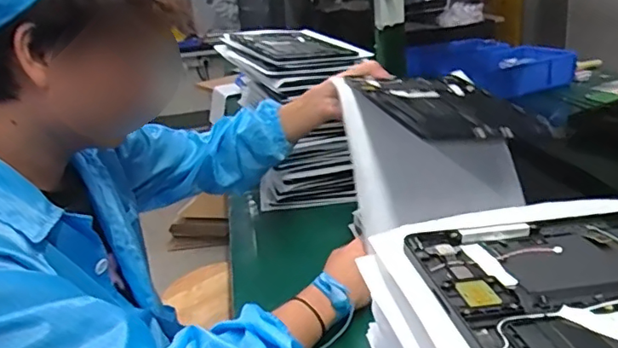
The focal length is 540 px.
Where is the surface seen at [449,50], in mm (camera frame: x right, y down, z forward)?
(533, -465, 2049)

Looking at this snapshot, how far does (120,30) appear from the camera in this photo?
0.534 metres

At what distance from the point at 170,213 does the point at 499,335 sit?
2227 millimetres

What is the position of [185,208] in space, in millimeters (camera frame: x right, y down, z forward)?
(-535, 149, 2340)

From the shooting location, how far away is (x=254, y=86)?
1127 mm

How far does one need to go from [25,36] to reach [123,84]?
0.125 m

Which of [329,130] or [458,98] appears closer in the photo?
[458,98]

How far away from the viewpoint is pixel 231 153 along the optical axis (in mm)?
825

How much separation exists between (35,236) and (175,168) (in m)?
0.324

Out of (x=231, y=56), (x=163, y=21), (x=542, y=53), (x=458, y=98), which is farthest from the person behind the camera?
(x=542, y=53)

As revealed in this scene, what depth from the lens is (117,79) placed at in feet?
1.915

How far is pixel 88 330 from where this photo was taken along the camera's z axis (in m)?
0.470

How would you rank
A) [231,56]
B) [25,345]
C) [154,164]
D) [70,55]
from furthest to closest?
1. [231,56]
2. [154,164]
3. [70,55]
4. [25,345]

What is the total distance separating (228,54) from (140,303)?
1.862 feet

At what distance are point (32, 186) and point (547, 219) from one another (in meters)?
0.484

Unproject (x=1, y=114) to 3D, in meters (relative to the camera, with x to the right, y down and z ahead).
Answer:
(-0.302, -0.058, 0.532)

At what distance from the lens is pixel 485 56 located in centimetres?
185.9

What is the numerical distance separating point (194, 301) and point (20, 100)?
86.5cm

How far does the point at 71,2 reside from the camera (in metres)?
0.475

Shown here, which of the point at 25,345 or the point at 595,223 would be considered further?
the point at 25,345

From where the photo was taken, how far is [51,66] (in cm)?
50.4

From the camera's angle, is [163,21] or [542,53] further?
[542,53]

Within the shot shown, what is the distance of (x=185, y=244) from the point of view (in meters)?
2.495
